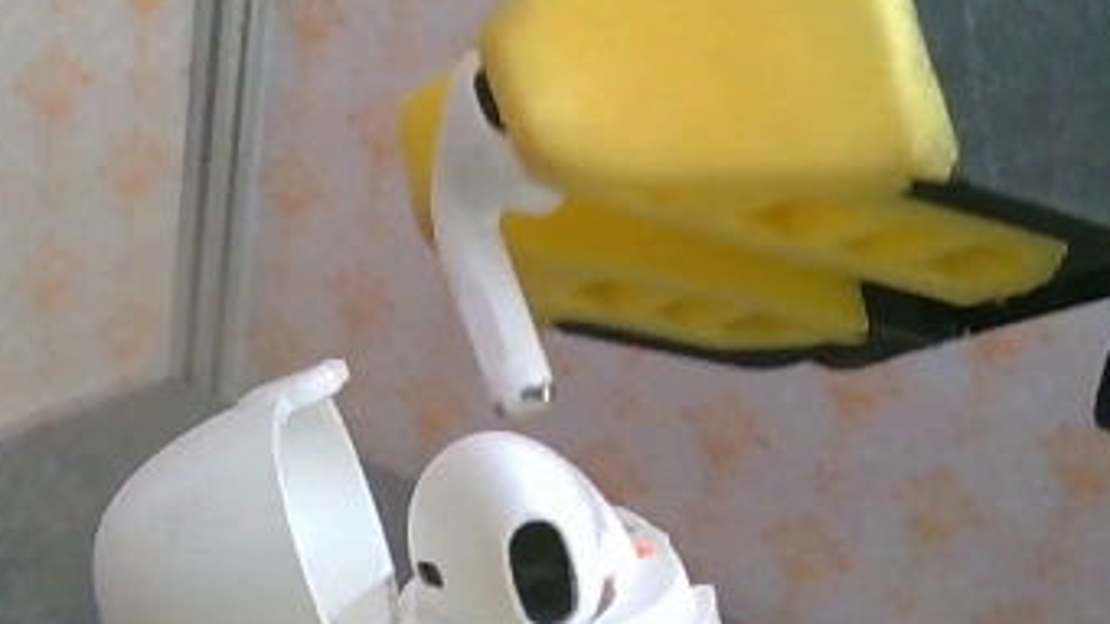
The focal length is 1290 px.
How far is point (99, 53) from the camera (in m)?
0.814
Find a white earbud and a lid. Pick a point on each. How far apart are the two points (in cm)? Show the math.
White earbud: at (520, 550), depth ≈ 7.3 cm
Lid: at (246, 566), depth ≈ 6.9 cm
Offset across the image ≈ 1.5 cm
Depth offset = 7.3 − 6.9 = 0.4 cm
Distance = √(offset across the image² + depth offset²) = √(1.5² + 0.4²) = 1.6 cm
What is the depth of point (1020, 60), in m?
0.115
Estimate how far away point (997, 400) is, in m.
0.748
